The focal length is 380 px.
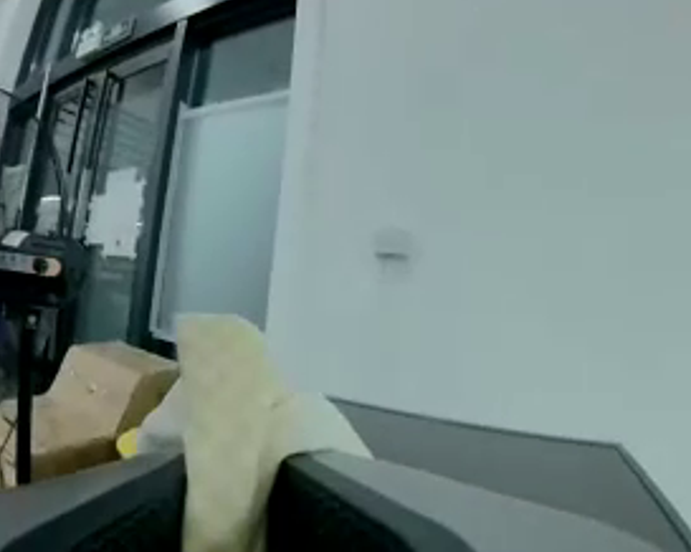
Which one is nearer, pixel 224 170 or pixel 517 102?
pixel 517 102

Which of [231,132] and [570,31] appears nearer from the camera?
[570,31]

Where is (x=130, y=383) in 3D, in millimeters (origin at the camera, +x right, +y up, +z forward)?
(-768, -408, 1227)

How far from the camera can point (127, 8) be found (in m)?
2.31

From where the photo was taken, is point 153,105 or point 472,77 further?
point 153,105

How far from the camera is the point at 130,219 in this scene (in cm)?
193.9

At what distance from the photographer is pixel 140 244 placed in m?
1.82

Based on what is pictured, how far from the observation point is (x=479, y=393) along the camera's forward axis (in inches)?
38.19

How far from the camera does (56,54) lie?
2.48 m

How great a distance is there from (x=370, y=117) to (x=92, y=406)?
4.666 feet

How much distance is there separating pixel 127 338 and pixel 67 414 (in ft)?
2.19

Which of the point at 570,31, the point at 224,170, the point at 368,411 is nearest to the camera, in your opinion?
the point at 368,411

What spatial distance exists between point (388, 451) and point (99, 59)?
300.8 cm

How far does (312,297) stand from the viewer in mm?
1155

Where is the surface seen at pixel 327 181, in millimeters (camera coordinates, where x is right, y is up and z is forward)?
(-49, 291, 1161)

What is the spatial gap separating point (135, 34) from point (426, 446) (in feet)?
8.97

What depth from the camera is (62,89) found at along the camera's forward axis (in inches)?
94.25

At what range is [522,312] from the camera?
37.50 inches

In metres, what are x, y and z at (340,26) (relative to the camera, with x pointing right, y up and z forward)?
(0.015, 0.841, 1.169)

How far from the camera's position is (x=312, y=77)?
1188 millimetres

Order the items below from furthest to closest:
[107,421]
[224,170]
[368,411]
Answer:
1. [224,170]
2. [107,421]
3. [368,411]

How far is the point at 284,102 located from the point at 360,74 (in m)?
0.64

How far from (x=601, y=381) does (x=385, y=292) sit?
58.6 cm
